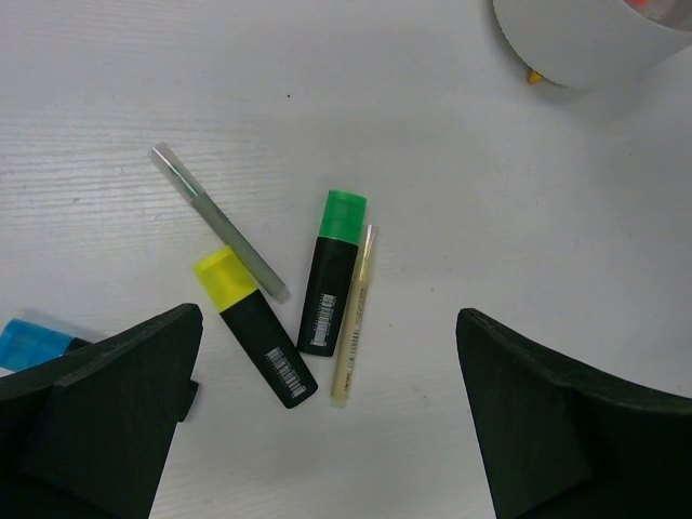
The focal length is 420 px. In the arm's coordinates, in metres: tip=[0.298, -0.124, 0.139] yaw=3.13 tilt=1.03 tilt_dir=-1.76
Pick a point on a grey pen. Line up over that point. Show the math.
Grey pen: pixel (162, 156)
Where the gripper would land: (280, 316)
Offset right in the picture ~ -0.074 m
Offset up in the picture ~ 0.097 m
Picture right, in the arm's axes = (cos(yaw), sin(yaw)) = (cos(3.13), sin(3.13)) = (-1.000, 0.012)
Picture up, in the arm's axes = (-sin(yaw), cos(yaw)) = (-0.012, -1.000)
Move = offset right * picture right + offset up * picture up = -0.074 * (-1.000, 0.012) + 0.097 * (-0.012, -1.000) = (0.073, -0.098) m
Target = tip + move = (0.298, -0.124) + (0.073, -0.098) = (0.371, -0.222) m
Length of the move = sqrt(0.073**2 + (-0.098)**2) = 0.122 m
Already lined up (within 0.02 m)? 0.122 >= 0.02, so no
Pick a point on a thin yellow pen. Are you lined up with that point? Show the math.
Thin yellow pen: pixel (361, 275)
Where the gripper would land: (280, 316)
Offset right in the picture ~ 0.052 m
Offset up in the picture ~ 0.027 m
Picture right, in the arm's axes = (cos(yaw), sin(yaw)) = (cos(3.13), sin(3.13)) = (-1.000, 0.012)
Picture up, in the arm's axes = (-sin(yaw), cos(yaw)) = (-0.012, -1.000)
Move = offset right * picture right + offset up * picture up = 0.052 * (-1.000, 0.012) + 0.027 * (-0.012, -1.000) = (-0.052, -0.026) m
Target = tip + move = (0.298, -0.124) + (-0.052, -0.026) = (0.246, -0.150) m
Length of the move = sqrt((-0.052)**2 + (-0.026)**2) = 0.058 m
Lined up (within 0.02 m)? 0.058 >= 0.02, so no
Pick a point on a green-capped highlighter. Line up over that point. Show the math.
Green-capped highlighter: pixel (335, 256)
Where the gripper would land: (280, 316)
Offset right in the picture ~ 0.032 m
Offset up in the picture ~ 0.037 m
Picture right, in the arm's axes = (cos(yaw), sin(yaw)) = (cos(3.13), sin(3.13)) = (-1.000, 0.012)
Picture up, in the arm's axes = (-sin(yaw), cos(yaw)) = (-0.012, -1.000)
Move = offset right * picture right + offset up * picture up = 0.032 * (-1.000, 0.012) + 0.037 * (-0.012, -1.000) = (-0.032, -0.037) m
Target = tip + move = (0.298, -0.124) + (-0.032, -0.037) = (0.266, -0.161) m
Length of the move = sqrt((-0.032)**2 + (-0.037)**2) = 0.049 m
Already lined up (within 0.02 m)? 0.049 >= 0.02, so no
